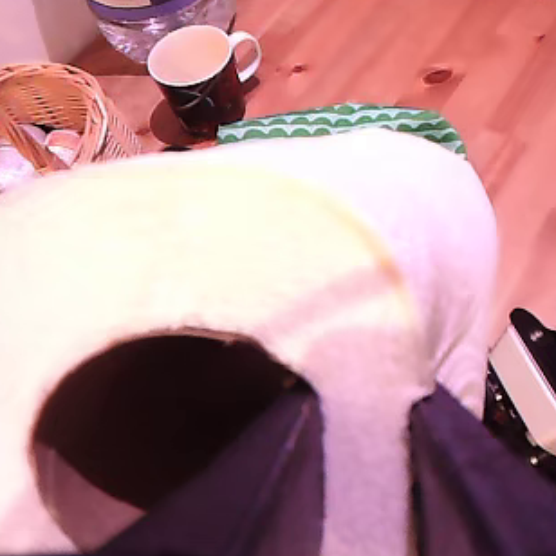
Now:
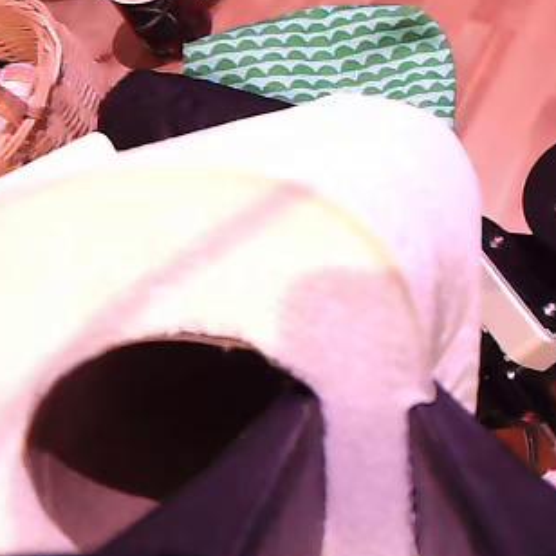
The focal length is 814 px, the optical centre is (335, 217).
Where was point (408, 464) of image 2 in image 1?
moved
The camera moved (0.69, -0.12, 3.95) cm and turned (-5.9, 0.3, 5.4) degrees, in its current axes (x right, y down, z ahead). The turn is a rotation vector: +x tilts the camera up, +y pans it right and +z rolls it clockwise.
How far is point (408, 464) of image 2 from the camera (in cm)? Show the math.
Match in image 1: it moved, so can't triangulate
Depth by eye ≈ 11.4 cm
